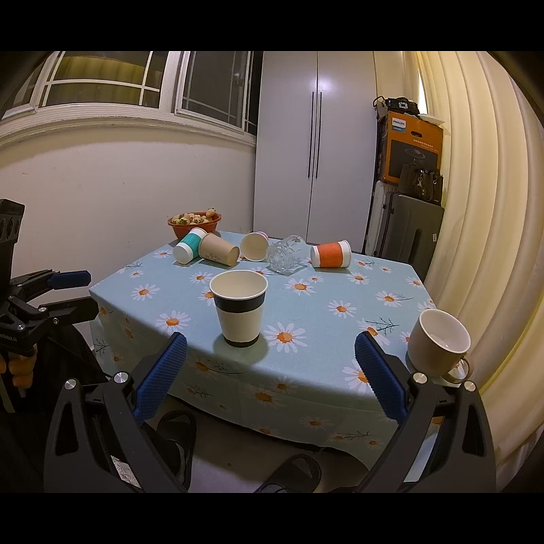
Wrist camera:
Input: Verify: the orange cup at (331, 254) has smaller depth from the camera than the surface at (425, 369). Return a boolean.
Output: false
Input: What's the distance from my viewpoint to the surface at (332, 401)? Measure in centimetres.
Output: 22.9 centimetres
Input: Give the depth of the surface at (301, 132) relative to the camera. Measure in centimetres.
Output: 140.2 centimetres
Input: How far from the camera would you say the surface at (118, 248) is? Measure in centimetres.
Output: 68.1 centimetres
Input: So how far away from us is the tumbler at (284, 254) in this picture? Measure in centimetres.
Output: 47.5 centimetres
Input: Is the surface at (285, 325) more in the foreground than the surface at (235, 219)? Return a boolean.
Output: true
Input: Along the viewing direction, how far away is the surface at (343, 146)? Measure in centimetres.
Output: 135.0 centimetres
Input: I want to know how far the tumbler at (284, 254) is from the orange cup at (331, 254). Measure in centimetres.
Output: 11.9 centimetres
